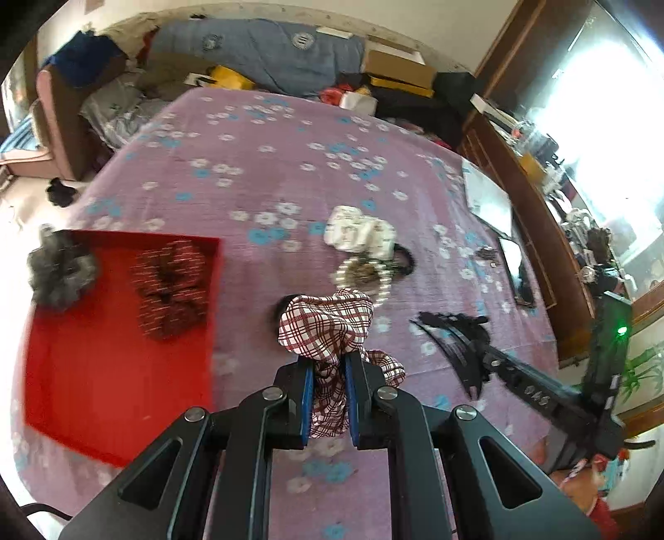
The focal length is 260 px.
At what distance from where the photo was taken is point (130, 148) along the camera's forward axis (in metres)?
0.30

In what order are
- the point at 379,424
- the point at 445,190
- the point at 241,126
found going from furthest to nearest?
1. the point at 445,190
2. the point at 241,126
3. the point at 379,424

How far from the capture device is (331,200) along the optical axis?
0.36 m

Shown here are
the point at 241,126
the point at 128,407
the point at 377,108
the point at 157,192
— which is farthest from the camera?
the point at 377,108

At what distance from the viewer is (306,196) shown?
0.35m

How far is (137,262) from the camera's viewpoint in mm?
200

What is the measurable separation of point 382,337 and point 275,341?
11.9 cm

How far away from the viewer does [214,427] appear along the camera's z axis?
0.204 ft

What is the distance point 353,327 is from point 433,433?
62mm

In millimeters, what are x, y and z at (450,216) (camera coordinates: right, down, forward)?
(226, -115, 432)

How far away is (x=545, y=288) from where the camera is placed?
0.52 metres

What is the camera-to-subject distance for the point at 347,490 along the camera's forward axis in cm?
18.7

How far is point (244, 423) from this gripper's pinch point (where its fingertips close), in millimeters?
75

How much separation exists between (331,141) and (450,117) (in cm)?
103.3

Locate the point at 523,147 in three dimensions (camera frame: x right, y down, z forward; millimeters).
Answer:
(676, -455, 614)

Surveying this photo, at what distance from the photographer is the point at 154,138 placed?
1.067 feet

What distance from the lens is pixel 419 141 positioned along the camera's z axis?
1.791ft

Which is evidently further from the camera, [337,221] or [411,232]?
[411,232]

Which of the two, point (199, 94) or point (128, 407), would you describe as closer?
point (128, 407)

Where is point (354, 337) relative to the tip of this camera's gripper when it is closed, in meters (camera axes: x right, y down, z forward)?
(0.011, -0.008, -0.021)

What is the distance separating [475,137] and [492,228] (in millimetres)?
786

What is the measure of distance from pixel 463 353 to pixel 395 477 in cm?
18.8

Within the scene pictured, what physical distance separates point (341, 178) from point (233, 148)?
190mm

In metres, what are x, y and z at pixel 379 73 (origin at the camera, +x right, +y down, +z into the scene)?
(0.230, -0.954, 0.894)

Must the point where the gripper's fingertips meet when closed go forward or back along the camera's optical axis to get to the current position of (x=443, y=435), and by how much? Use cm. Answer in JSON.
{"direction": "back", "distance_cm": 7.1}

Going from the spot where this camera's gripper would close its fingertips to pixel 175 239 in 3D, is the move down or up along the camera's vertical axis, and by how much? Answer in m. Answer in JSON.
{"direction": "up", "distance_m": 0.074}

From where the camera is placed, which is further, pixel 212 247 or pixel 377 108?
pixel 377 108
